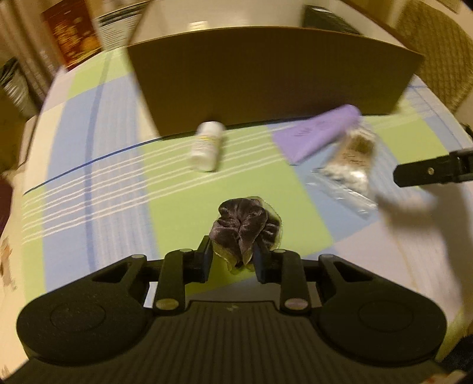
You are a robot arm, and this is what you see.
If the arm drove the camera straight at either of the purple packet at x=298, y=141 or the dark brown velvet scrunchie at the same speed, which would leave more time to stop before impact?

The purple packet

Measured horizontally, which is nearer the left border of the photo: the purple packet at x=298, y=141 or the small white pill bottle at x=207, y=139?

The small white pill bottle

If the camera were focused on the purple packet at x=298, y=141, would switching to the dark brown velvet scrunchie mean focusing nearer?

Yes

